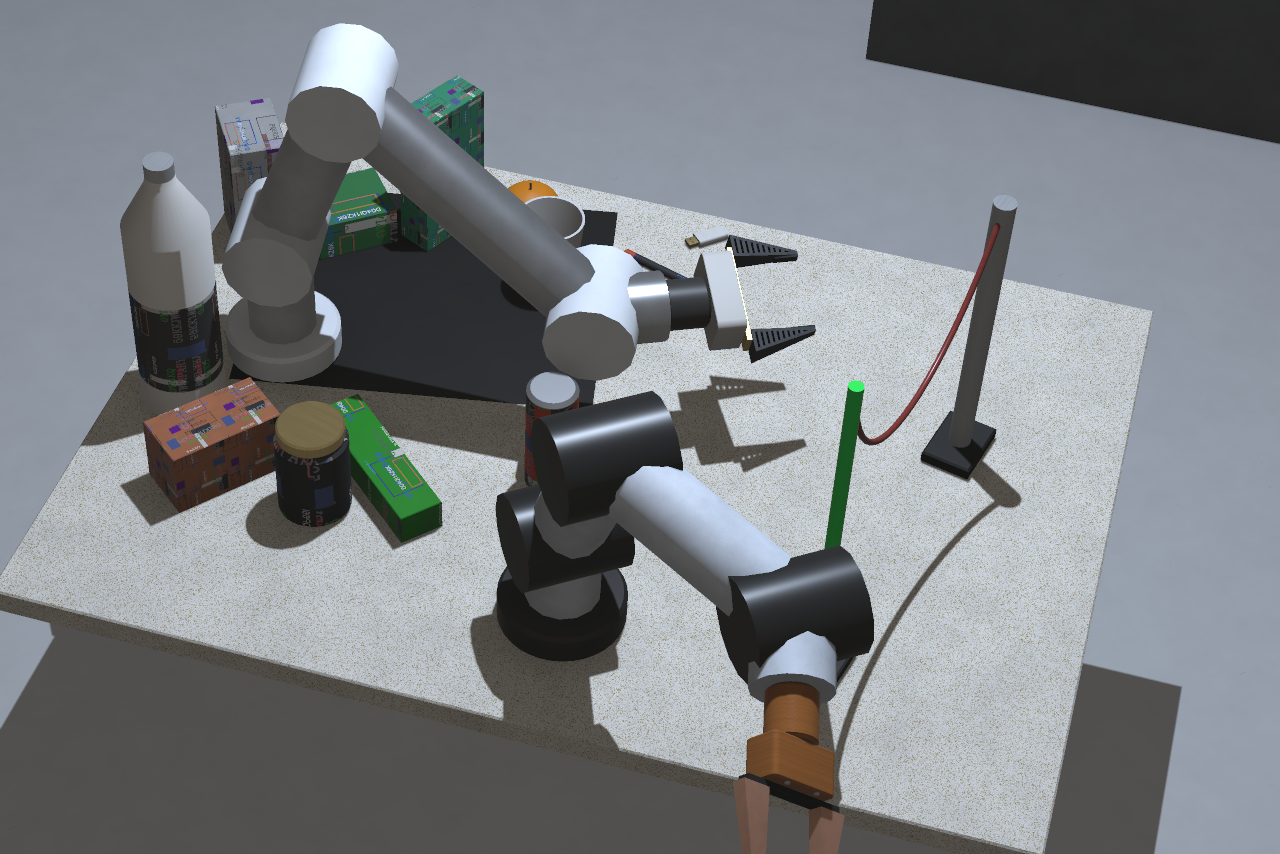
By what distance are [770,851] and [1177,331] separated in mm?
1145

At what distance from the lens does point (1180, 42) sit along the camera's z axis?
4003mm

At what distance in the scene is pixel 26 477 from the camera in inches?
135.62

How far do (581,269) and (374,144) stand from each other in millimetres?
239

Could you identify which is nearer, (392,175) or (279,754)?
(392,175)

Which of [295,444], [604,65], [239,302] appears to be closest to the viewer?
[295,444]

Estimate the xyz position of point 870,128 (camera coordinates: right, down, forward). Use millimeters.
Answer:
(369, -478, 4065)

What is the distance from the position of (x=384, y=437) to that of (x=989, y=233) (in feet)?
2.121

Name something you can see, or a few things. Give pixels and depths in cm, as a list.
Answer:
- jar (312, 464): 248.3 cm

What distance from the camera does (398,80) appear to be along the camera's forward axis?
13.439 ft

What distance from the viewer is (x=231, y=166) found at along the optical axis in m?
2.727

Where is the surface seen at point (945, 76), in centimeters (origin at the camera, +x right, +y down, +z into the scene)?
(50.2, -57.6, 417.1)

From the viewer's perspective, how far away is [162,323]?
2.554 metres

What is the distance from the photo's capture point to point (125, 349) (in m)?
3.629

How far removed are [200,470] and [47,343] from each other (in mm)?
1179

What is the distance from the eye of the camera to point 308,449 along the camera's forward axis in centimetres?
247.2

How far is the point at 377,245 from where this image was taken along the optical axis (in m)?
2.856

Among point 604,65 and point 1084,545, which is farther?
point 604,65
